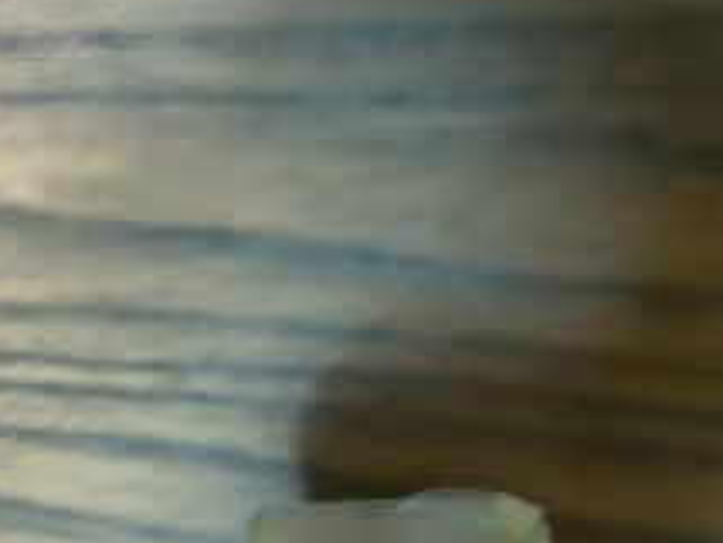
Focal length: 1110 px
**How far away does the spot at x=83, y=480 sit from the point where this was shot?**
Roughly 11.2 centimetres.

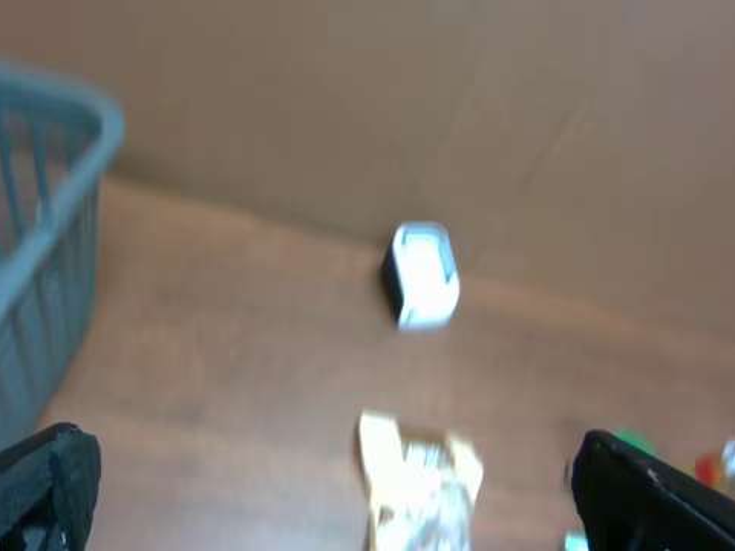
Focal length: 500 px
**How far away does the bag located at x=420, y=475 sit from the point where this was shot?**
Roughly 56.0 centimetres.

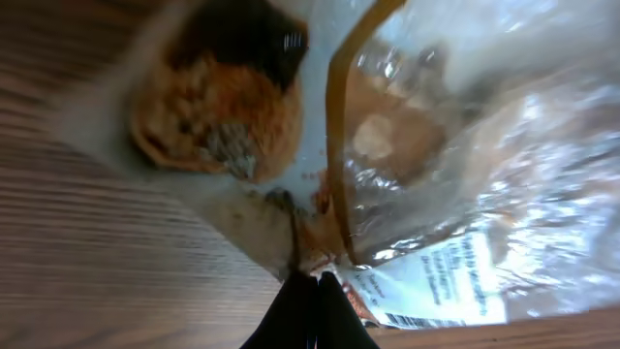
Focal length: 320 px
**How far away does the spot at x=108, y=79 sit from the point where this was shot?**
Roughly 7.6 centimetres.

